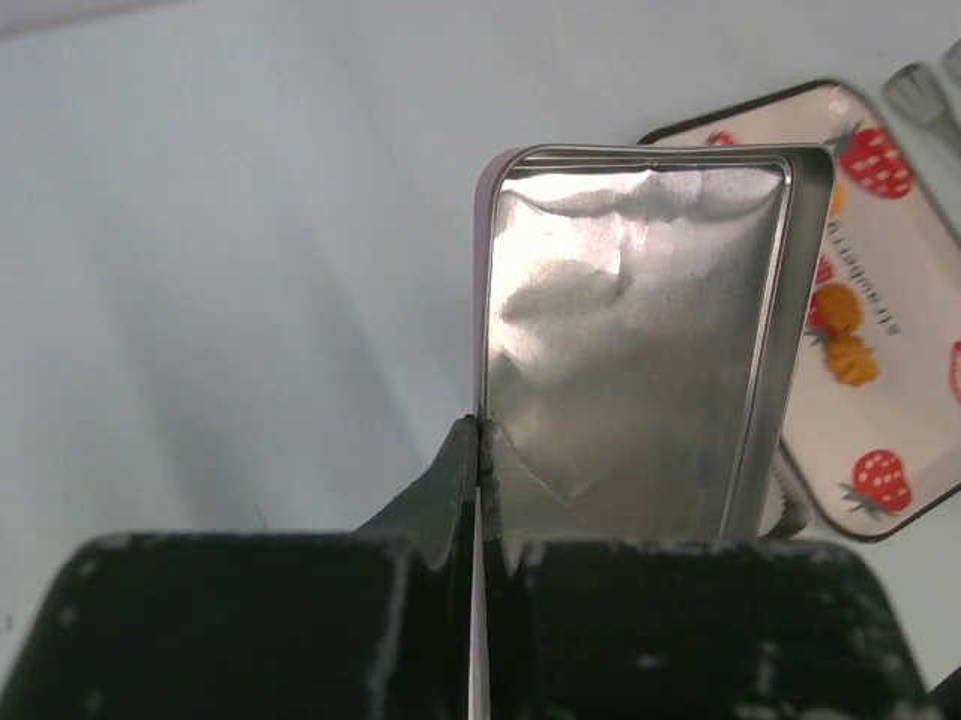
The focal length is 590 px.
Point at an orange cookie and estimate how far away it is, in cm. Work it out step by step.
Position in the image: (838, 306)
Endpoints: (830, 282), (848, 335)
Apparent size = √((848 − 830)² + (335 − 282)²) = 56 px
True size ≈ 4.6 cm
Depth = focal length × true size ÷ apparent size = 590 × 4.6 ÷ 56 = 48.5 cm
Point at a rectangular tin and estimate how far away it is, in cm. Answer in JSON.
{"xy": [646, 273], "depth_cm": 16.9}
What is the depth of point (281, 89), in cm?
43.7
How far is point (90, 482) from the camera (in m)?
0.344
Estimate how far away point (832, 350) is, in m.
0.464
